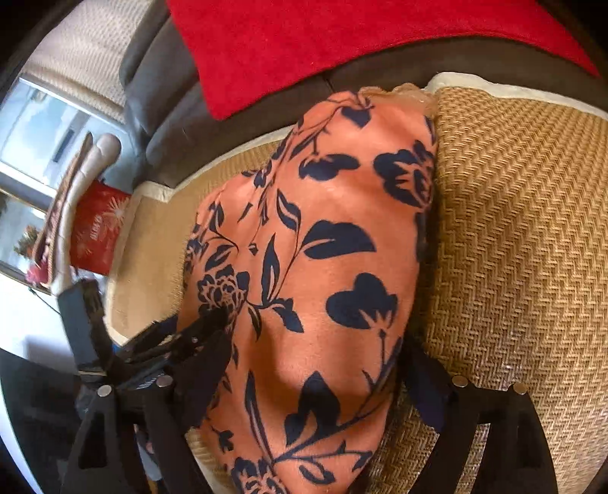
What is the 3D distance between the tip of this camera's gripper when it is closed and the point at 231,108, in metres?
0.382

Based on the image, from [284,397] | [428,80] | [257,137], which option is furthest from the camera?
[257,137]

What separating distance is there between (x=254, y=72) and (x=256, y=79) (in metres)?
0.014

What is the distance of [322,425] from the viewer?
0.264 feet

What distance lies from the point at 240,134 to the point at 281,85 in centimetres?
14.7

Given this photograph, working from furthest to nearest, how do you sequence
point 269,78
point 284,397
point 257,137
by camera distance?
point 257,137 > point 269,78 > point 284,397

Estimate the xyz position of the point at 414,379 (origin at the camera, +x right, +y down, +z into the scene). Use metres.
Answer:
(0.050, 0.055, 0.087)

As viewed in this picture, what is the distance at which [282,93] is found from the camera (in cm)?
27.6

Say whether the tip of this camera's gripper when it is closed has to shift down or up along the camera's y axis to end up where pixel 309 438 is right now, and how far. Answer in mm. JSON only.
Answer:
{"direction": "down", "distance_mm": 41}

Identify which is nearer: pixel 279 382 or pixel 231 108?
pixel 279 382

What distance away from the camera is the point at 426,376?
0.079m

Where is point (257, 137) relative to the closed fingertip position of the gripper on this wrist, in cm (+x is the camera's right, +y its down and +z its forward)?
(-8.3, -25.3, 24.3)

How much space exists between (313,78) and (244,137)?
0.620ft

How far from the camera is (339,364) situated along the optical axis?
8.6cm

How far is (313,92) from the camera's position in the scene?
0.848 feet

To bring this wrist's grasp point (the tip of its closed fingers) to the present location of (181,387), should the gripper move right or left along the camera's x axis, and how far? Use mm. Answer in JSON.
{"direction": "left", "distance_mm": 46}

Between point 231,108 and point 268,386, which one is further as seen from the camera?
point 231,108

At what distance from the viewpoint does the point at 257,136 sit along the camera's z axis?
1.224 feet

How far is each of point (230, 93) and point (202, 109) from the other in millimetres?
98

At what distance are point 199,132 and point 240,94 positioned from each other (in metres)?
0.168

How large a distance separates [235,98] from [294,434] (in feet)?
1.408

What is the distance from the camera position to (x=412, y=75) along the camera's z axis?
18.6 centimetres

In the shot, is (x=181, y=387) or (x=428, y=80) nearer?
(x=181, y=387)

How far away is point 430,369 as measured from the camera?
0.271 ft

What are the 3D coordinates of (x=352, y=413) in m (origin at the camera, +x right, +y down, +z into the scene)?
(0.021, 0.066, 0.082)

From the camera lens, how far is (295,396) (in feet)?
0.282

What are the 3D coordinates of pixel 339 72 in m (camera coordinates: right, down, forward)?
(0.044, -0.231, 0.220)
